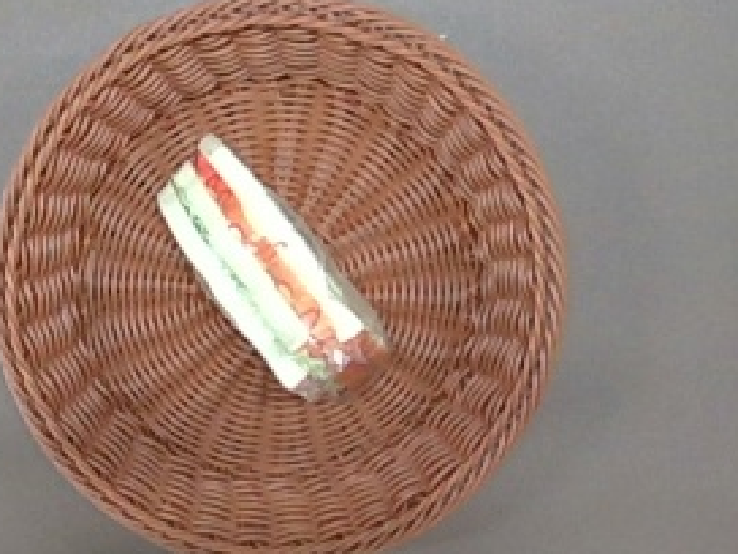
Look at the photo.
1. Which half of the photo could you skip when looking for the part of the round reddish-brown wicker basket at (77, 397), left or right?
right
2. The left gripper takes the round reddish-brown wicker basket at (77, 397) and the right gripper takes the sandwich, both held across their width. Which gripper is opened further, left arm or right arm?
left arm
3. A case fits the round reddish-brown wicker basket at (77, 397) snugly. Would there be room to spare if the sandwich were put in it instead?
yes
